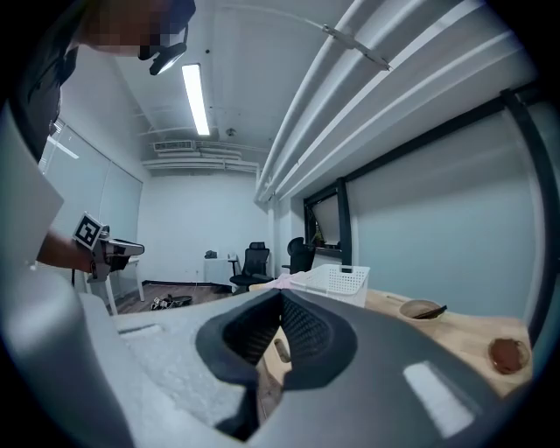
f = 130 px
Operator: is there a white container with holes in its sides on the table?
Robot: yes, there's a white one with holes in it on the table.
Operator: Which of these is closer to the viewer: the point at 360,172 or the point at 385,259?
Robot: point at 385,259
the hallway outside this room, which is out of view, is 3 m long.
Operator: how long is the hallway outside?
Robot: 3 m
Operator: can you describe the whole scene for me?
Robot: it's a wide fisheye view of an office-like room with white walls, exposed pipes overhead and dark-framed panels along the right. a wooden table with a few items on it runs along the right side, and there's dark seating near the back. a person is partly visible on the left, and the gripper's dark jaws are in the foreground.
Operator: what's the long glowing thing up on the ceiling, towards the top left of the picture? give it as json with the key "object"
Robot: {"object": "ceiling light"}
